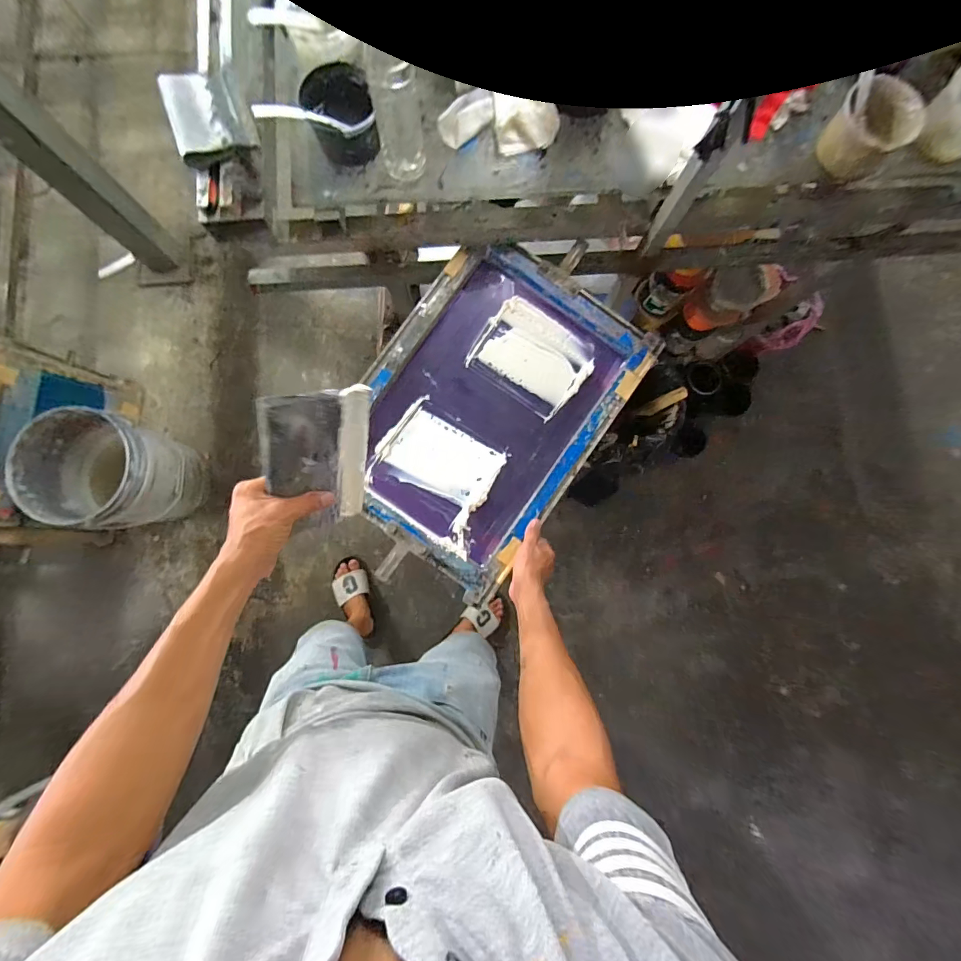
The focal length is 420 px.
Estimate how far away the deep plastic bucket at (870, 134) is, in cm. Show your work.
Edge pixels: (903, 81), (838, 182)
Physical size ~ 18.3 cm
Size in pixels = sqrt((903 - 838)**2 + (182 - 81)**2) = 120 px
Depth = focal length * physical size / size in pixels = 420 * 18.3 / 120 = 64.0 cm
